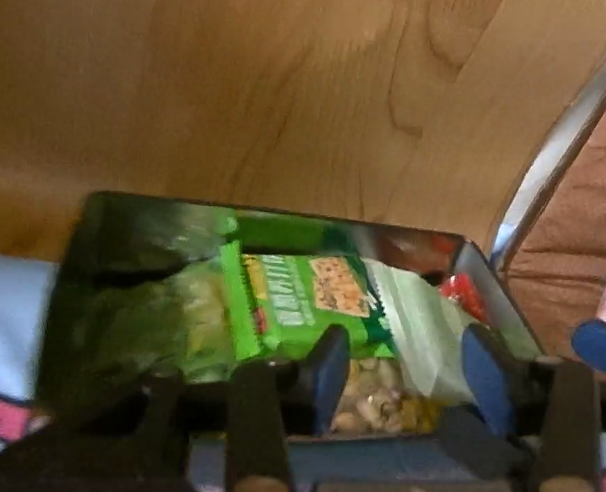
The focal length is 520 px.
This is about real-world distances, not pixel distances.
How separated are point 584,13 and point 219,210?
237 mm

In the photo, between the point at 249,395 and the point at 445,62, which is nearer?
the point at 249,395

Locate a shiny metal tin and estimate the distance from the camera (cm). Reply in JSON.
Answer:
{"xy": [77, 253], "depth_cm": 20.8}

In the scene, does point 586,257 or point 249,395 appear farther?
point 586,257

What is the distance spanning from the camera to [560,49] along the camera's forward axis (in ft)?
0.889

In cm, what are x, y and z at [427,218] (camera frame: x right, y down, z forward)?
(9.1, -2.0, 37.2)

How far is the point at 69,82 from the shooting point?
0.881 ft

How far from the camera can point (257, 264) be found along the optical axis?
0.242 meters

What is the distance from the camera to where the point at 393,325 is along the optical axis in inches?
7.99

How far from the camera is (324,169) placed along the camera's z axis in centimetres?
33.6

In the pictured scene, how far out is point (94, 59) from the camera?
263 millimetres

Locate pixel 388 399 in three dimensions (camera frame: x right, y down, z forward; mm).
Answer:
(29, 55, 179)

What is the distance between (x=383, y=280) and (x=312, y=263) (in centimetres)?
4.2

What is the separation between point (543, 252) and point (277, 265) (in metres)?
0.257

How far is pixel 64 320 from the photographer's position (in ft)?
0.594

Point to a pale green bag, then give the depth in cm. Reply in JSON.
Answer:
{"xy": [425, 330], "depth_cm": 20.0}

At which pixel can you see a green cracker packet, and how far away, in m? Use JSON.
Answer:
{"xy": [303, 295], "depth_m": 0.230}

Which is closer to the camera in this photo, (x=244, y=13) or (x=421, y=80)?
(x=244, y=13)

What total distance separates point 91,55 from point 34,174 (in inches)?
3.48

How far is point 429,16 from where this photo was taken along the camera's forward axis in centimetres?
25.8
